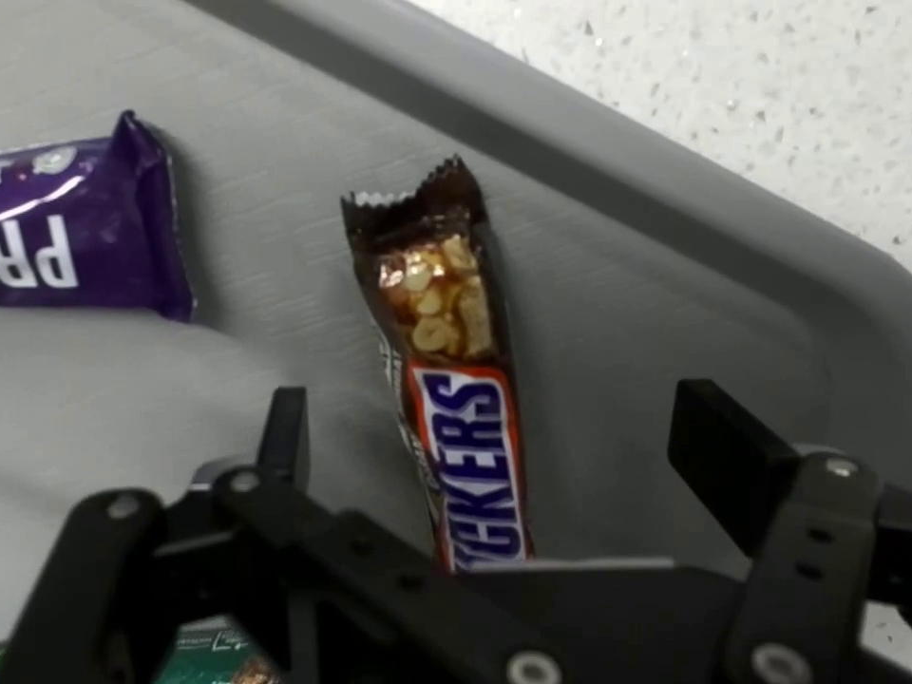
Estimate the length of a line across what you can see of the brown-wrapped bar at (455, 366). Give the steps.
Physical size ~ 3.0 cm
Edges: (389, 381), (509, 355)
Apparent size = sqrt((509 - 389)**2 + (381 - 355)**2) = 123 px
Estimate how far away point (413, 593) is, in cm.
8.1
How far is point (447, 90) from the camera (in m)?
0.145
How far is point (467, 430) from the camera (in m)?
0.158
